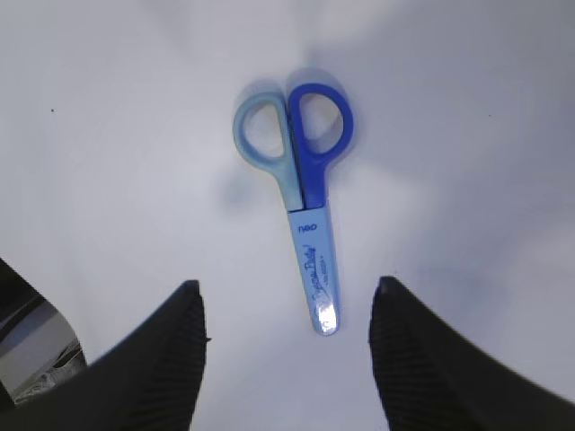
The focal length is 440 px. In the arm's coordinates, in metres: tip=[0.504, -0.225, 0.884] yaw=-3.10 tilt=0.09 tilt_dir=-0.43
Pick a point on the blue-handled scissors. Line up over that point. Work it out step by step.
Blue-handled scissors: pixel (305, 192)
Going straight down, the gripper lands at: (296, 183)
Gap right in the picture: about 0.004 m
Gap up in the picture: about -0.004 m
Picture right, in the arm's axes = (cos(yaw), sin(yaw)) = (cos(-3.10), sin(-3.10)) = (-0.999, -0.042)
Picture up, in the arm's axes = (-sin(yaw), cos(yaw)) = (0.042, -0.999)
Move = gap right * picture right + gap up * picture up = 0.004 * (-0.999, -0.042) + (-0.004) * (0.042, -0.999) = (-0.004, 0.004) m
Target = tip + move = (0.504, -0.225) + (-0.004, 0.004) = (0.500, -0.221) m
Length of the move = sqrt((-0.004)^2 + 0.004^2) = 0.006 m
Lined up before the move (within 0.02 m)? 0.006 < 0.02, so yes
